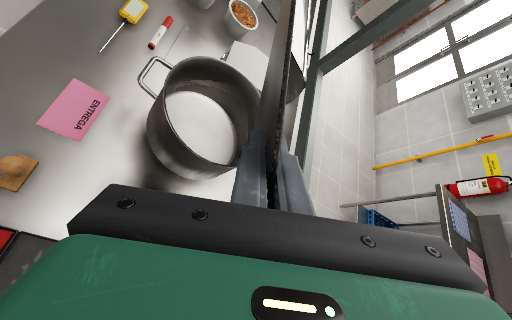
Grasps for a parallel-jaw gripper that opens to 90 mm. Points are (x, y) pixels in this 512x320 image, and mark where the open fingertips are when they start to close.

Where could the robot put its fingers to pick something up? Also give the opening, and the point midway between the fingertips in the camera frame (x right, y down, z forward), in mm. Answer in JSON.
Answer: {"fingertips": [[153, 28], [166, 38]], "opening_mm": 39, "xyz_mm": [-270, -358, 672]}

